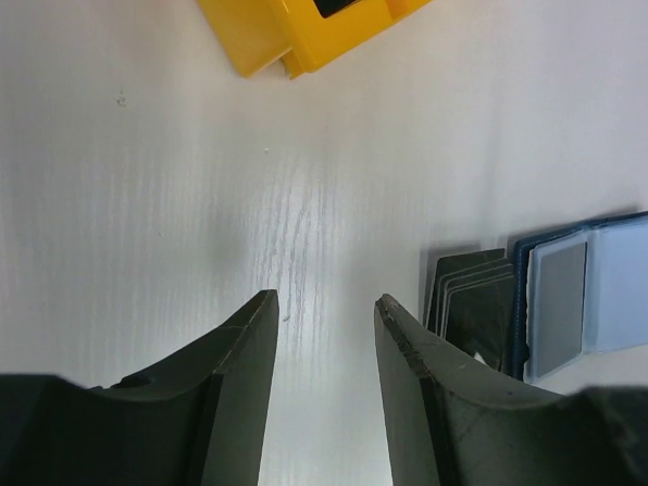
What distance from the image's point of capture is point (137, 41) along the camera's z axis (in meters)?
0.16

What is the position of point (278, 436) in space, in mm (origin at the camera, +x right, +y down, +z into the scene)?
(-23, 99, 215)

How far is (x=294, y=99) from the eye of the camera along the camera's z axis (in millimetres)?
196

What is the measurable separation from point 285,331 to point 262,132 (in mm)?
95

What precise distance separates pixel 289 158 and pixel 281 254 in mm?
46

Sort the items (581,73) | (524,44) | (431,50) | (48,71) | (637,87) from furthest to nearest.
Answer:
(637,87) → (581,73) → (524,44) → (431,50) → (48,71)

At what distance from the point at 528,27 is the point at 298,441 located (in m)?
0.27

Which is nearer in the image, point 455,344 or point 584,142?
point 455,344

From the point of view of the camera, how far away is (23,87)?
0.490 ft

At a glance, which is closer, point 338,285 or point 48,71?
point 48,71

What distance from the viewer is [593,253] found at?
0.29m

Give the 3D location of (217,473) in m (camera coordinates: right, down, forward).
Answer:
(-0.019, 0.041, 0.074)

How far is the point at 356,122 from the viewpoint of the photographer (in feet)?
0.69

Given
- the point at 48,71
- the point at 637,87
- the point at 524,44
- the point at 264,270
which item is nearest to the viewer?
the point at 48,71

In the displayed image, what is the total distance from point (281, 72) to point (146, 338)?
0.430 ft

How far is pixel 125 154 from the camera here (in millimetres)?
167

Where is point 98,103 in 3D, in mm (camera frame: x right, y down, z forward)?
(-86, -53, 160)

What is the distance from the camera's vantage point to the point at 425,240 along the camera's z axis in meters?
0.24

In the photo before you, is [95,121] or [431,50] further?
[431,50]

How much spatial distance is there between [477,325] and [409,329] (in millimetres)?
179

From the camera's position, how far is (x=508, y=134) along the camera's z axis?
0.853 feet

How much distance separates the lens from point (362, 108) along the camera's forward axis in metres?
0.21

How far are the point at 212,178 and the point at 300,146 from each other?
0.04 metres
